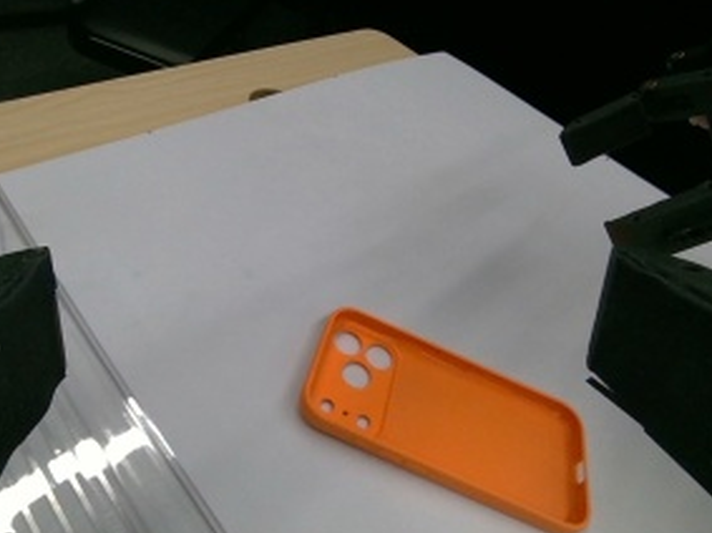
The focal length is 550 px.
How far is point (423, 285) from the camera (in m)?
0.359
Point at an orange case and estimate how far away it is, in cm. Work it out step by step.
Position in the image: (403, 398)
Edges: (314, 359), (588, 480)
Apparent size = sqrt((588 - 314)^2 + (480 - 359)^2) = 300 px
Actual size: about 15.6 cm
Depth = focal length * actual size / apparent size = 550 * 15.6 / 300 = 28.6 cm
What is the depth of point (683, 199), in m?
0.214
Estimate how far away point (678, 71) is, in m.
0.270
